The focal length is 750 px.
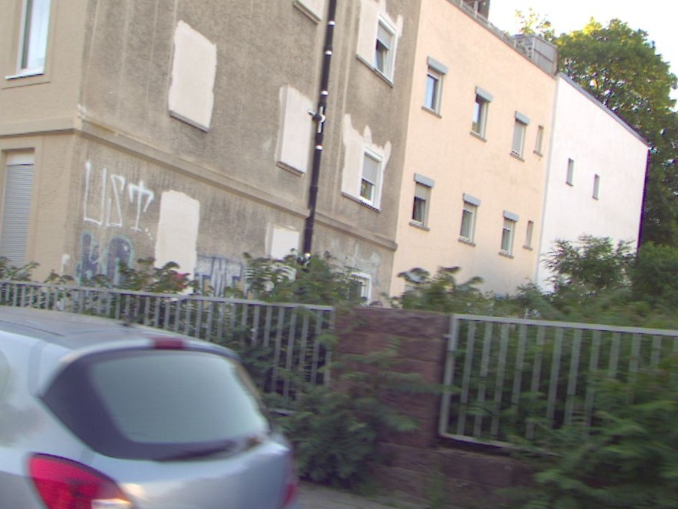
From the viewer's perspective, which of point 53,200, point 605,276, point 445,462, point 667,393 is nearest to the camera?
point 667,393

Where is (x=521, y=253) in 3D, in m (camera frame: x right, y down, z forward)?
(7.18, 0.03, 31.28)

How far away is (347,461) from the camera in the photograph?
6.68 metres

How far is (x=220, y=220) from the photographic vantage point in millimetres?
16295

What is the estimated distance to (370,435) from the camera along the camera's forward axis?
6.62 metres

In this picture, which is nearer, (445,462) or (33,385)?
(33,385)

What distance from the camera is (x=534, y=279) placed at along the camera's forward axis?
3212cm

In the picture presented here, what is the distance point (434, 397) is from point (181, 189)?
31.5 feet

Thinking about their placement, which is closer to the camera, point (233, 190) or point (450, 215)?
point (233, 190)

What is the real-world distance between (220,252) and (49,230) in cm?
449

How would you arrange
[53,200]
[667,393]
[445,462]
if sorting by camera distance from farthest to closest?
[53,200] → [445,462] → [667,393]

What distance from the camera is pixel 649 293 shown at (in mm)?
25919

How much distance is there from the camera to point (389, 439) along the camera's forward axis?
6.80 meters

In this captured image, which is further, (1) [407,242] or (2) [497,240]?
(2) [497,240]

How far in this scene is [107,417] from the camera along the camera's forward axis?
2487 mm

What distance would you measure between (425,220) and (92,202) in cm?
1487

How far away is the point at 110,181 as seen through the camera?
525 inches

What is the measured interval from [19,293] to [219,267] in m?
6.90

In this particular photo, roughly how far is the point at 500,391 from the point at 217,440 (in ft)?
14.3

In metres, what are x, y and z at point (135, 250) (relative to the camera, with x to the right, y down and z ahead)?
(-3.83, -0.09, 13.97)

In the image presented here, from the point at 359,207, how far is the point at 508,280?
34.6ft

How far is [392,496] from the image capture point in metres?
6.69

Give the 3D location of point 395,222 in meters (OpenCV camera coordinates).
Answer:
(1.73, -0.93, 24.45)
